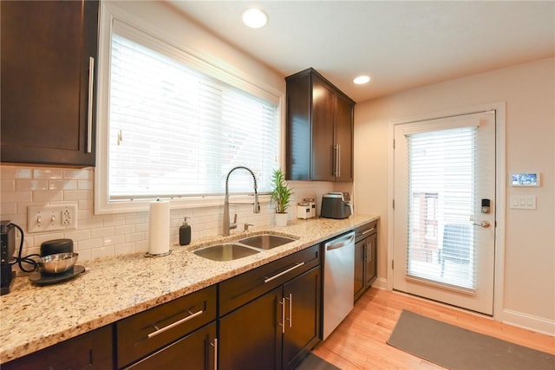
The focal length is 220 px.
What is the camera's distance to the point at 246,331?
1.19 meters

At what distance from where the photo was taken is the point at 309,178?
2344mm

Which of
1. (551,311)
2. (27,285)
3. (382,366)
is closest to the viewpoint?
(27,285)

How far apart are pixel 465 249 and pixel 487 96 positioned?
159cm

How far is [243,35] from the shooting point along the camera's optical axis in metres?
1.78

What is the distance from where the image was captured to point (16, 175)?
1.00 meters

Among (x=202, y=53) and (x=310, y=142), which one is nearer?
(x=202, y=53)

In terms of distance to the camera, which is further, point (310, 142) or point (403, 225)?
point (403, 225)

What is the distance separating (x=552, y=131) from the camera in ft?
6.49

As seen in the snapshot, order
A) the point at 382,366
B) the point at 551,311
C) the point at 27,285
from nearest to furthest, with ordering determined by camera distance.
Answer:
1. the point at 27,285
2. the point at 382,366
3. the point at 551,311

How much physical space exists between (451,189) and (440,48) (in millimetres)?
1427

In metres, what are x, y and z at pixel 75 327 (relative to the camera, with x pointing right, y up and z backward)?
(-0.58, -0.41, -0.64)

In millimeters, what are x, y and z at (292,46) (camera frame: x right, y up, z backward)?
(129, 1179, -1901)

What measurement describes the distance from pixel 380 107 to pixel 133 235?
304cm

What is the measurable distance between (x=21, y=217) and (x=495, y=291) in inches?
144

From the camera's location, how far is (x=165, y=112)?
155 cm

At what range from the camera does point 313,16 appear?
5.12 ft

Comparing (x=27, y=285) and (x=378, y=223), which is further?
(x=378, y=223)

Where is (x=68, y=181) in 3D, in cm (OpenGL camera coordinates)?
(-105, 2, -113)

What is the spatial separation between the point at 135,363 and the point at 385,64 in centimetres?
274

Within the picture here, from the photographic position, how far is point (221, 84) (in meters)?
1.90

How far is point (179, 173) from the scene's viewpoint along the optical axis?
1.64 meters

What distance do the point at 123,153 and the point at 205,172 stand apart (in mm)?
574
